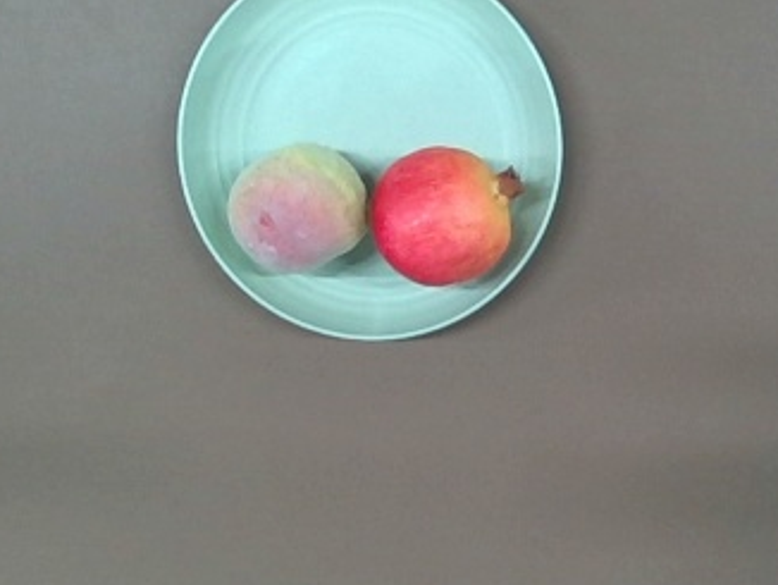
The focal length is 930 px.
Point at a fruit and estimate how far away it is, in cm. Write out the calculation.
Location: (440, 211)
Edges: (373, 200), (508, 231)
Size in the image = √((508 − 373)² + (231 − 200)²) = 139 px
True size ≈ 7.6 cm
Depth = focal length × true size / size in the image = 930 × 7.6 / 139 = 50.8 cm
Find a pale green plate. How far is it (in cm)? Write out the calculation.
Location: (378, 56)
Edges: (177, 144), (562, 144)
Size in the image = 562 − 177 = 385 px
True size ≈ 22.6 cm
Depth = focal length × true size / size in the image = 930 × 22.6 / 385 = 54.6 cm
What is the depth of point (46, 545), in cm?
62.5
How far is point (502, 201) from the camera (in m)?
0.51
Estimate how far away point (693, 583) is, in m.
0.60
